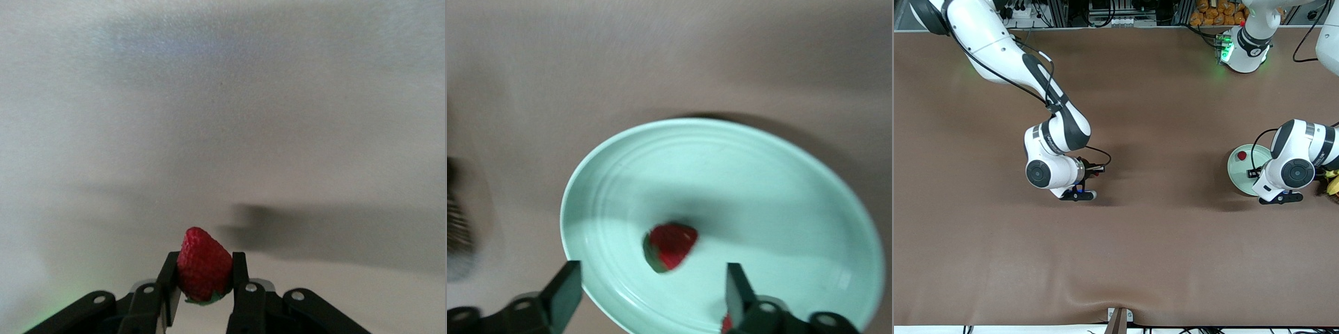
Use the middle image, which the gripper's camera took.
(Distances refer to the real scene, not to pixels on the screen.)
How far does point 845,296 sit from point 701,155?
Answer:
Around 4.8 in.
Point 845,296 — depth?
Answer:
Around 6.8 in.
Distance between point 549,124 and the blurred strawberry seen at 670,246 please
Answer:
Around 4.7 in.
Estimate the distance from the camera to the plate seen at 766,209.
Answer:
Around 7.0 in.
